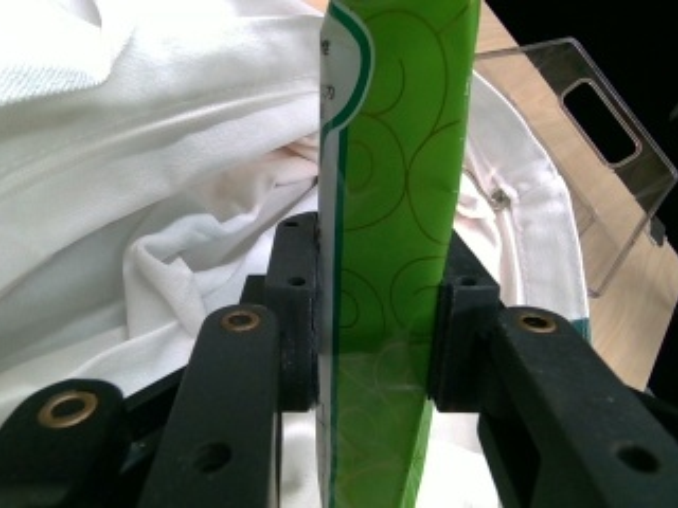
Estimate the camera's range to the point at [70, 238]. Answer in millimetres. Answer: 149 mm
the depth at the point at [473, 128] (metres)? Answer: 0.230 m
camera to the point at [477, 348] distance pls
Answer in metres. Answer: 0.084 m
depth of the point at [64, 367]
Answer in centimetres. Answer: 15.2 cm
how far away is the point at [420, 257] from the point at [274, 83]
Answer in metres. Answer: 0.137 m
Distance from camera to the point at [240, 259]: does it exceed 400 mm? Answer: no
